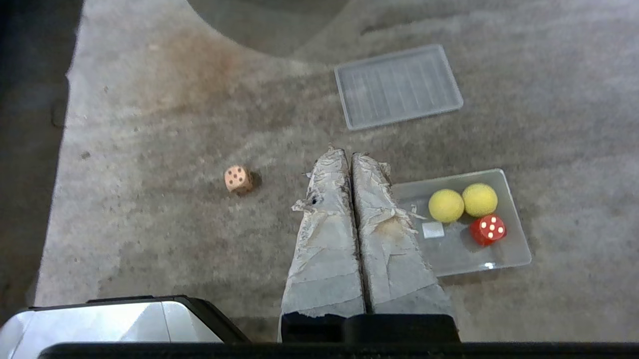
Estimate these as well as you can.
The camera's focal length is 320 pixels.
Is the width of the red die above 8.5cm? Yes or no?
no

